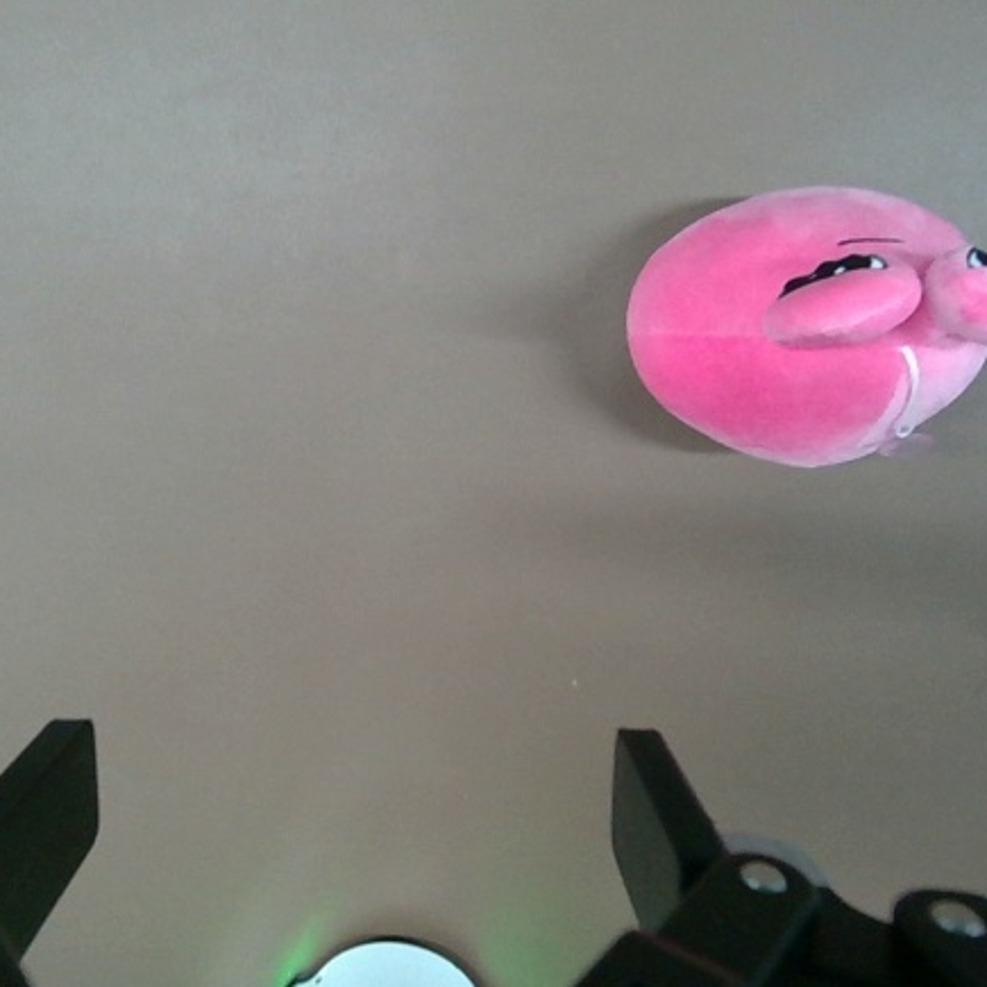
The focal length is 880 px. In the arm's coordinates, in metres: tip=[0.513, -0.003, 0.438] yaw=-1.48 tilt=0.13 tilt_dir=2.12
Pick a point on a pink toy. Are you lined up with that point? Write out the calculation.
Pink toy: at (804, 323)
Where the gripper would land: (471, 448)
Gap right in the image ≈ 0.156 m
Gap up in the image ≈ 0.081 m
Image right, in the arm's axes = (cos(yaw), sin(yaw)) = (cos(-1.48), sin(-1.48)) = (0.091, -0.996)
Image up, in the arm's axes = (-sin(yaw), cos(yaw)) = (0.996, 0.091)
Move = gap right × image right + gap up × image up = 0.156 × (0.091, -0.996) + 0.081 × (0.996, 0.091) = (0.095, -0.148) m
New position = tip + move = (0.513, -0.003) + (0.095, -0.148) = (0.608, -0.151) m
Length of the move = √(0.095² + (-0.148)²) = 0.176 m
Lined up (within 0.02 m)? 0.176 ≥ 0.02, so no
